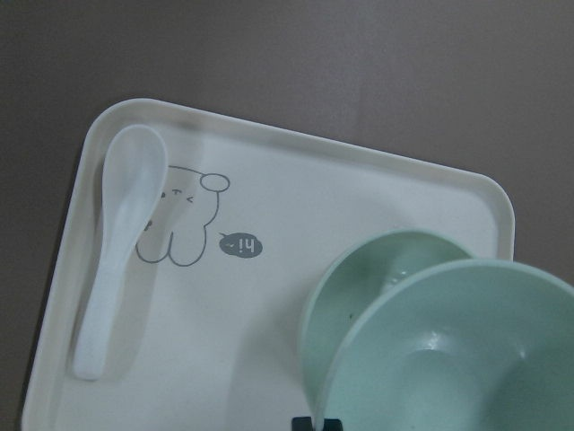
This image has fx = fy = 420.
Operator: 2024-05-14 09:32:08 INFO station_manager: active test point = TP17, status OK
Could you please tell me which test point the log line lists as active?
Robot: TP17
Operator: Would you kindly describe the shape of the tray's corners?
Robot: Rounded
Operator: Guess how far pixel 112,356 is from the lens. I need it in cm.
Robot: 24.9 centimetres
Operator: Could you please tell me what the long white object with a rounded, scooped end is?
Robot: A spoon
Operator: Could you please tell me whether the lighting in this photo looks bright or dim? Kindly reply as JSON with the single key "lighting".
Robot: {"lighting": "dim"}
Operator: Give me the depth of the held bowl located at 457,360. I need it in cm.
Robot: 20.3 centimetres
